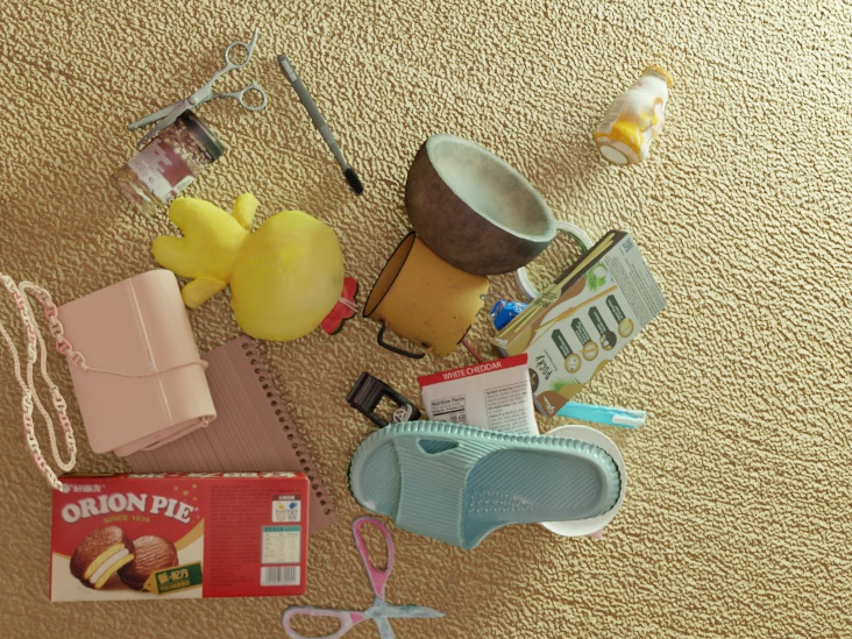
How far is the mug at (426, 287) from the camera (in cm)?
107.4
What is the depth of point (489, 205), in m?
1.040
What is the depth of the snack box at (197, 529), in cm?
101.4
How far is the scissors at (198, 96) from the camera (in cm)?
108.3
